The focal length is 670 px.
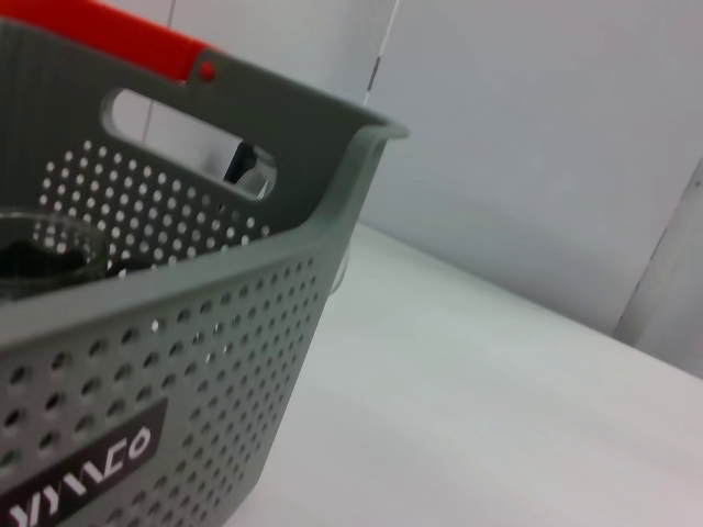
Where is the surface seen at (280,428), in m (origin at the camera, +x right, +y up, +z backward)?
(-0.037, -0.095, -0.395)

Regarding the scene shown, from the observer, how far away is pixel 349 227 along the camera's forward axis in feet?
0.89

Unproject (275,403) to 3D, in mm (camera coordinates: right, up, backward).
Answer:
(-30, -60, -293)

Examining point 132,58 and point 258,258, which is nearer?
point 258,258

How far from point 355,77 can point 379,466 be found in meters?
0.53

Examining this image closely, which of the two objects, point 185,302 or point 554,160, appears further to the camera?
point 554,160

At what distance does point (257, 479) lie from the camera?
0.33 meters

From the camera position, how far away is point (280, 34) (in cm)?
62.5

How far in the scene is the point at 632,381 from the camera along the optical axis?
2.147 ft

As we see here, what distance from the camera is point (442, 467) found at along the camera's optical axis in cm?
41.1

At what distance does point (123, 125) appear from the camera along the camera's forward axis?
0.50 metres

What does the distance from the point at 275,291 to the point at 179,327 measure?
56 millimetres

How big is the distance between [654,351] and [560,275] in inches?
5.45

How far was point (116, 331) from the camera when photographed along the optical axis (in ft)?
0.52

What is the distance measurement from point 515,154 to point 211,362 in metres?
0.66

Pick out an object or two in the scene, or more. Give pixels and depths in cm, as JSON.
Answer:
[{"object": "red handle", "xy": [109, 27], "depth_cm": 36.1}]

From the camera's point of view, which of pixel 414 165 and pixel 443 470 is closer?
pixel 443 470

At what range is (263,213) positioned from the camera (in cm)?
34.5
